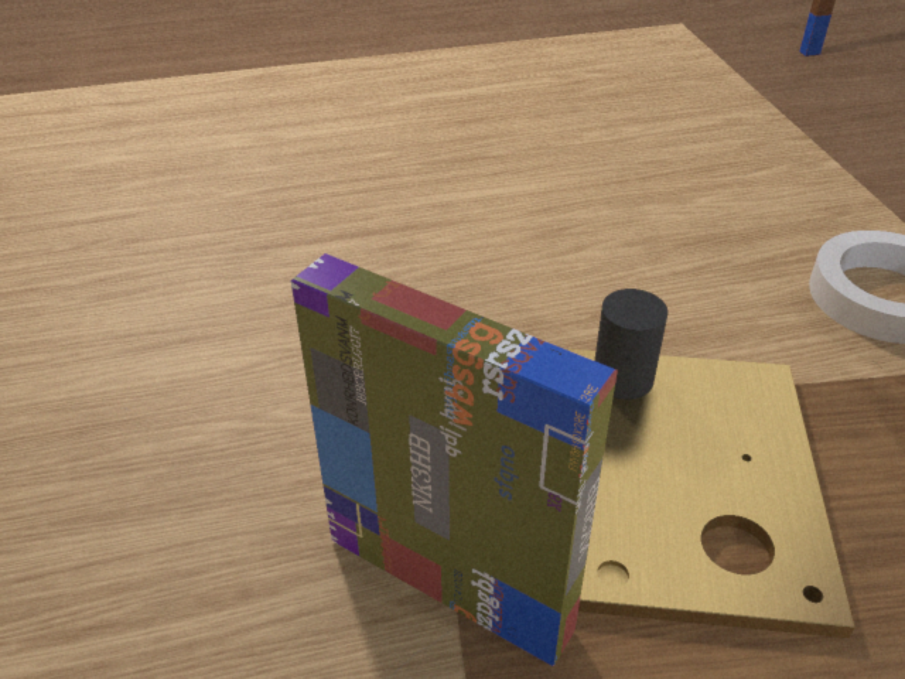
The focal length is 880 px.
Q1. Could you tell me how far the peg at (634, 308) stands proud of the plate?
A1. Roughly 6 cm

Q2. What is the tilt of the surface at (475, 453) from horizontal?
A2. Roughly 90°

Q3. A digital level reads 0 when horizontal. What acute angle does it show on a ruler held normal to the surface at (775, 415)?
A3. Roughly 90°

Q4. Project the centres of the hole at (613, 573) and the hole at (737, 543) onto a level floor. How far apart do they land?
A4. Roughly 7 cm

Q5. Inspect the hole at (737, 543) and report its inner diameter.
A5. Roughly 4 cm

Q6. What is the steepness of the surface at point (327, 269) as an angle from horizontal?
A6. Roughly 0°

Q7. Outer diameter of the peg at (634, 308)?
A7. Roughly 4 cm

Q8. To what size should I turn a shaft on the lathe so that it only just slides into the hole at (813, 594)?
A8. Roughly 1 cm

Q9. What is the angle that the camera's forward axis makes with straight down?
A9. Roughly 49°

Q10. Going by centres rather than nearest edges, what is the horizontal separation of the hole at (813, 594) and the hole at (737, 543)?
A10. Roughly 5 cm

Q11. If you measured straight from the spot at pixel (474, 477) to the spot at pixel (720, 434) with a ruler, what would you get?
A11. Roughly 23 cm

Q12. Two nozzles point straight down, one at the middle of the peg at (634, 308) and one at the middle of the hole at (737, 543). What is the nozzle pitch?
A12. Roughly 14 cm

